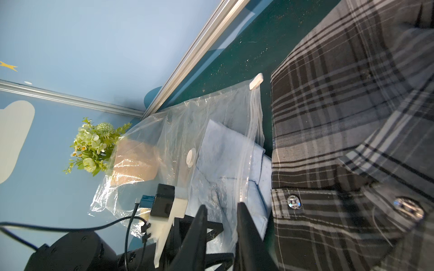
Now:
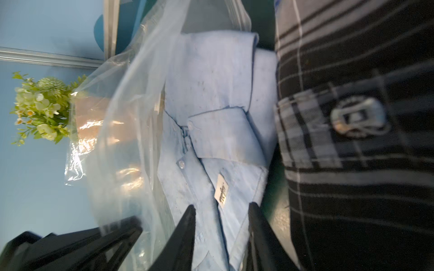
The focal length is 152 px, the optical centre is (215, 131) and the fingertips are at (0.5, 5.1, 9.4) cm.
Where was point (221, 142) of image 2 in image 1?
[241, 199]
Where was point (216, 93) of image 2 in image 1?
[239, 169]
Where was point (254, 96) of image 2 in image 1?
[261, 177]
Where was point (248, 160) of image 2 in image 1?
[257, 213]
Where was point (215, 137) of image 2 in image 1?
[236, 195]
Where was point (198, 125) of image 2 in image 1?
[225, 185]
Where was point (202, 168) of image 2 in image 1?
[223, 214]
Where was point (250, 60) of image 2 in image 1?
[260, 160]
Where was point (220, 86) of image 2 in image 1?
[242, 165]
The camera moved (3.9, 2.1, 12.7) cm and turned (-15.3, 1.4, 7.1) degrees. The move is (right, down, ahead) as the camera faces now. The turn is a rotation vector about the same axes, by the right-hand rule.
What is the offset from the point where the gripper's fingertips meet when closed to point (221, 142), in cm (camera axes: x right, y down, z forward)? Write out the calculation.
Match in image 1: (241, 199)
Lens distortion: small
With the camera's turn undone = (241, 199) rotated by (15.3, -1.4, -7.1) degrees = (241, 151)
Disparity in x = 241 - 221 = 20 px
Pixels from centre = 241 - 215 = 26 px
Depth = (focal length · move right - pixels from centre · move ahead) / disparity = (152 · 3.9 - 26 · 12.7) / 20 = (592.8 - 330.2) / 20 = 262.6 / 20 = 13.1 cm
Right of the camera = (x - centre x) · depth / focal length = (221 - 215) · 13.1 / 152 = 0.5 cm
Down from the camera = (y - centre y) · depth / focal length = (142 - 131) · 13.1 / 152 = 0.9 cm
From the fingertips = (right, down, depth) - fingertips = (0.5, 0.9, 13.1) - (0.5, 5.1, 9.4) = (0.0, -4.2, 3.7) cm
Between the fingers? no
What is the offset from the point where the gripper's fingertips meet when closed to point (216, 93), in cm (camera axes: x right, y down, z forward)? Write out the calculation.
Match in image 1: (239, 169)
Lens distortion: small, but non-square pixels can throw off triangulation
Depth by eye ≈ 14.3 cm
Right of the camera ≈ 0.1 cm
Down from the camera ≈ -3.3 cm
From the fingertips = (right, down, depth) - fingertips = (0.1, -3.3, 14.3) - (0.5, 5.1, 9.4) = (-0.4, -8.4, 4.9) cm
Between the fingers? no
